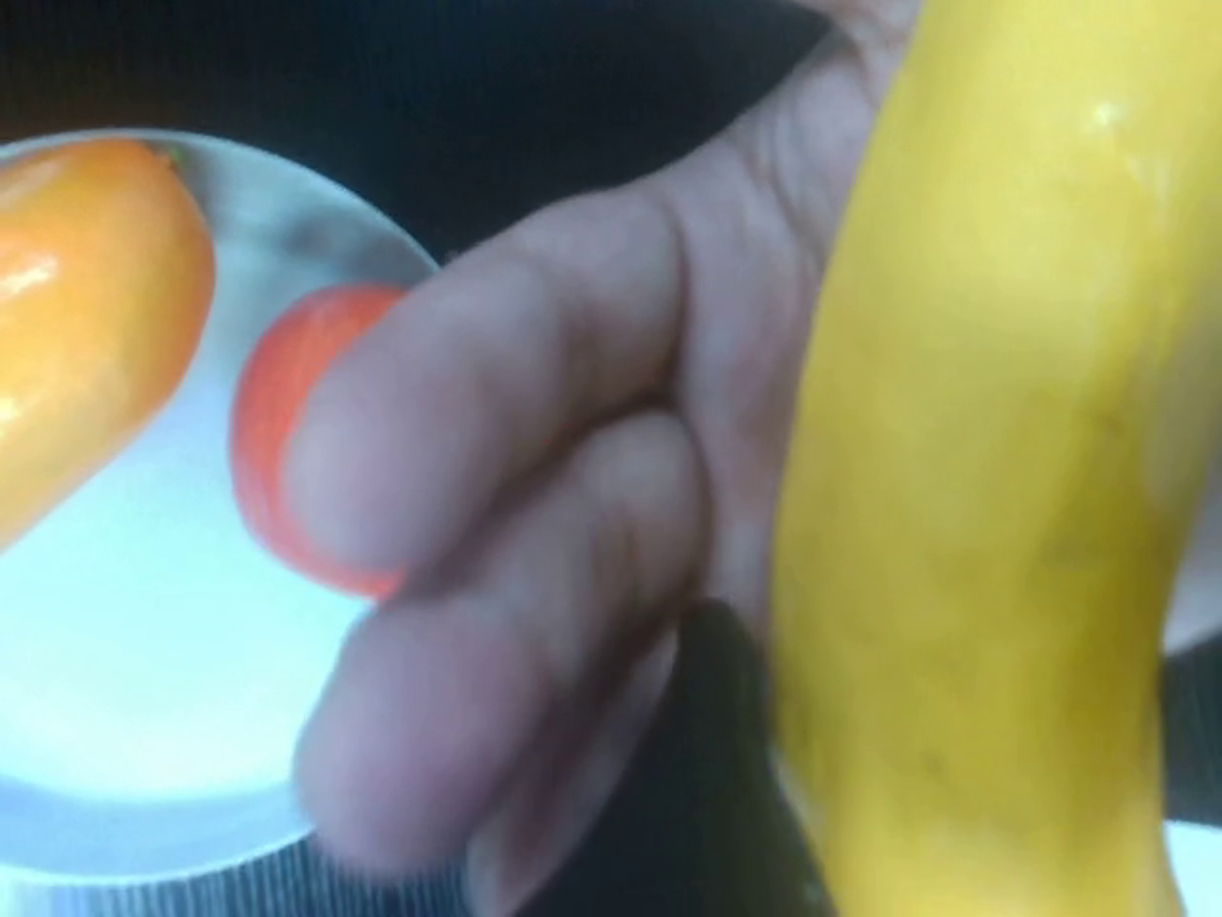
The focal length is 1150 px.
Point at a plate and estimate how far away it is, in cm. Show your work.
Pixel: (167, 658)
Edges: (217, 140), (217, 868)
Size in the image = 868 - 140 = 728 px
True size: about 18.1 cm
Distance = focal length * true size / size in the image = 1150 * 18.1 / 728 = 28.6 cm
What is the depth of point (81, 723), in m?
0.294
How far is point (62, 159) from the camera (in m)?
0.240
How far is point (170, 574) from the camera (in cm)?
30.0
